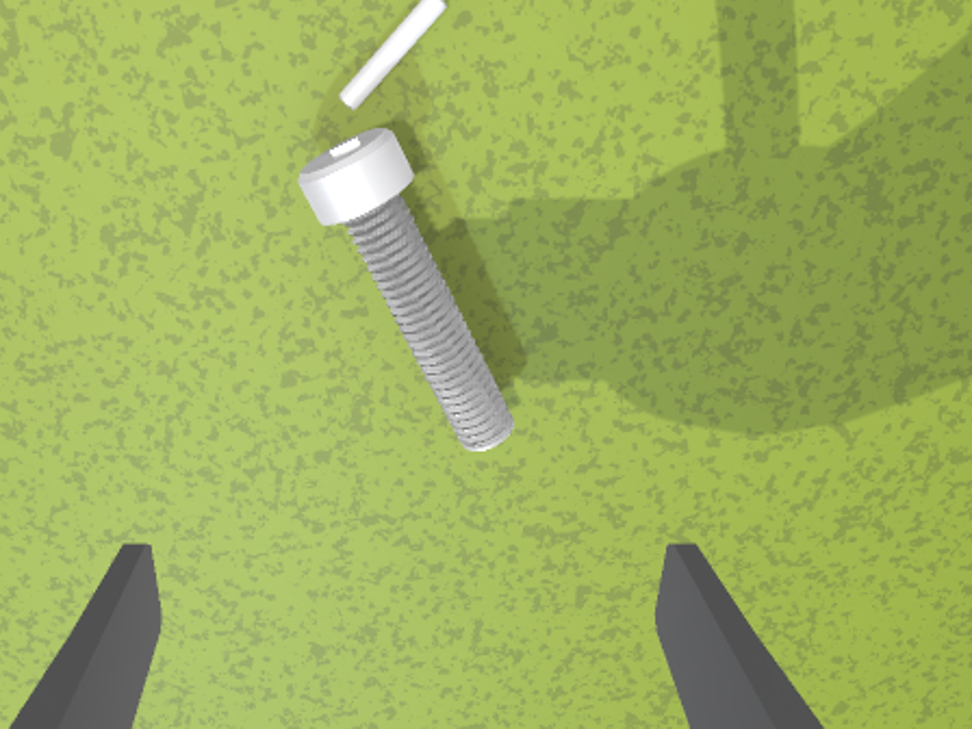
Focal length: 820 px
Q1. What's the along-axis gap between the gripper tips and the drill bit @ (411, 29)?
A1. Roughly 11.4 centimetres.

Q2. Do we move right or left to line up with the spot at (940, 545)?
A2. Right.

Q3. how far do I still have to push forward to be even with the bolt @ (408, 278)
A3. Roughly 10.0 centimetres.

Q4. Is the gripper pointing at the spot at (474, 18) tightly enough, meaning within 3.1 centimetres? True or false?
A4. False.

